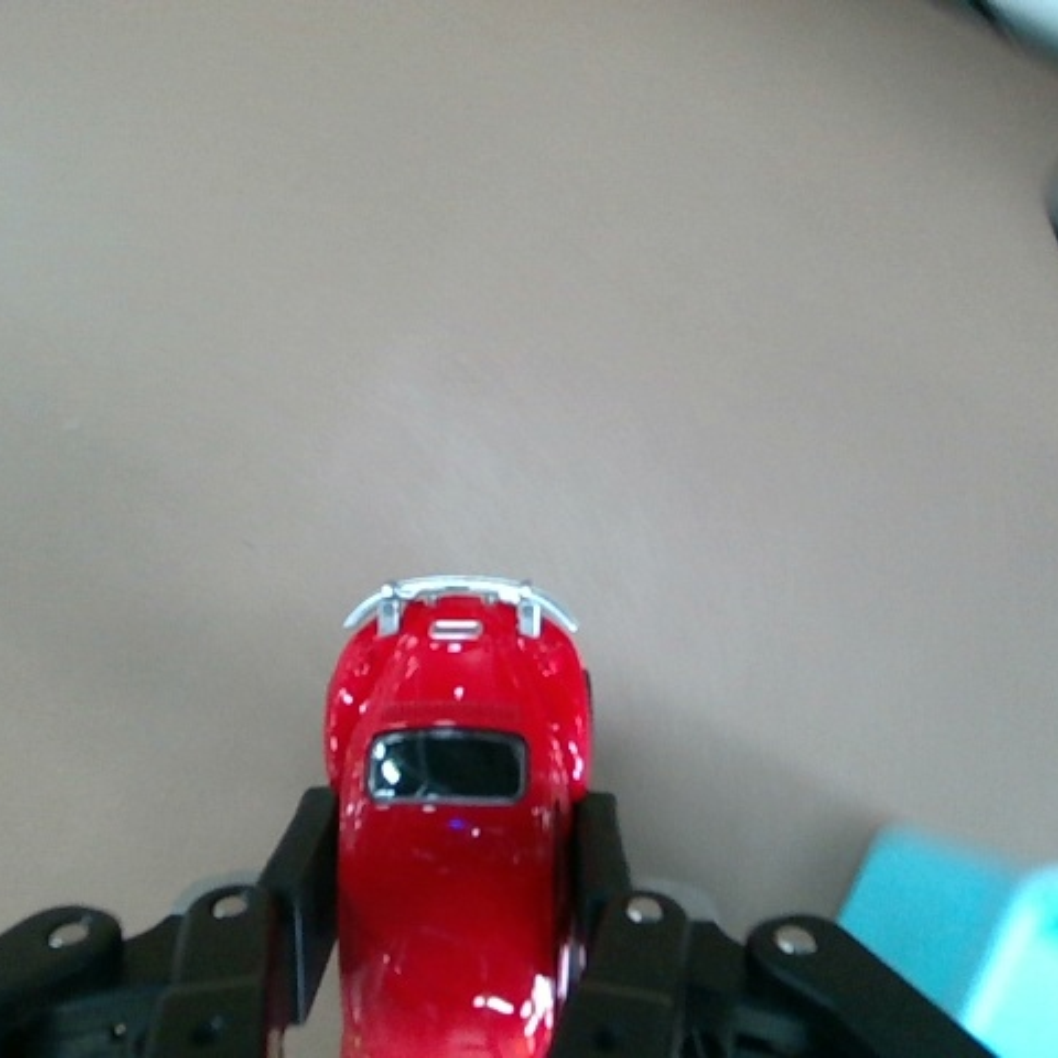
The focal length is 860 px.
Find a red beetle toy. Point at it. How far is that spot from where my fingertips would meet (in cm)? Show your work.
Where the fingertips would meet: at (465, 843), depth: about 16.4 cm
Red beetle toy: at (459, 726), depth: about 13.1 cm
Forward = object depth - fingertip depth = 13.1 - 16.4 = -3.3 cm
Right of the fingertips: about 0.1 cm
Down from the fingertips: about -3.0 cm
Straight-line distance = sqrt(forward^2 + right^2 + down^2) = sqrt((-3.3)^2 + 0.1^2 + (-3.0)^2) = 4.5 cm
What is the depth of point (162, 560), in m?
0.313
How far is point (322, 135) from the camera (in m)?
0.333
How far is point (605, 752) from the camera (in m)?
0.303
